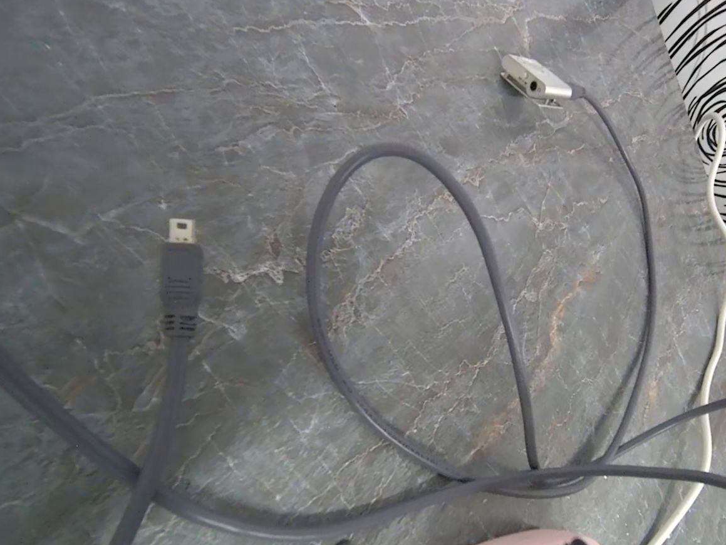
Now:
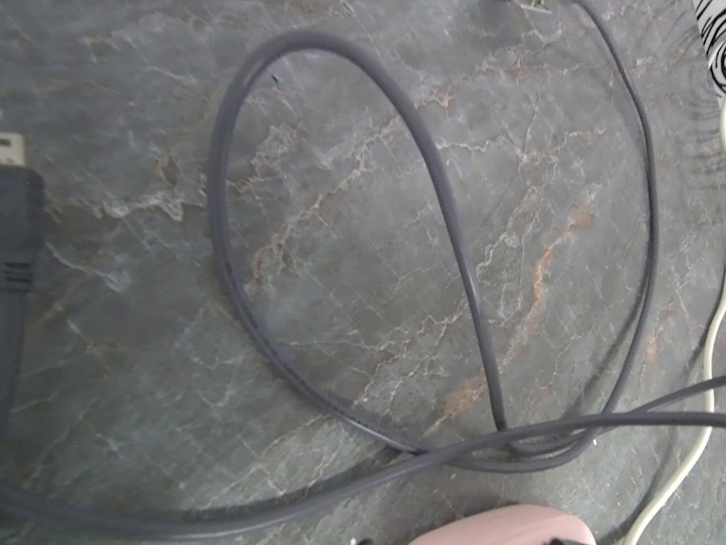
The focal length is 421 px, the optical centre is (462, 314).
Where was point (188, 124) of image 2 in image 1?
[288, 208]
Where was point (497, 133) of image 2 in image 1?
[518, 205]
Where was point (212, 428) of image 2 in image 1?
[300, 451]
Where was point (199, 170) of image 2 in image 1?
[295, 243]
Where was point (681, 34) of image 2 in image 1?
[669, 112]
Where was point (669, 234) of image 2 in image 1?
[665, 288]
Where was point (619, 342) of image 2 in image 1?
[623, 385]
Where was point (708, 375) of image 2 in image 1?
[705, 416]
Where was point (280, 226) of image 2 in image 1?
[352, 287]
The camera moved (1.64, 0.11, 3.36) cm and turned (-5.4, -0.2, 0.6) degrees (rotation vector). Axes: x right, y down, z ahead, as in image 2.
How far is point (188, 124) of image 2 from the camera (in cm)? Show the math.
Same point in image 1: (288, 208)
Lens distortion: small, but non-square pixels can throw off triangulation
Depth by eye ~ 13.3 cm
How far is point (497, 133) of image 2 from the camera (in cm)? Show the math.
Same point in image 1: (518, 205)
Lens distortion: small, but non-square pixels can throw off triangulation
Depth by eye ~ 22.1 cm
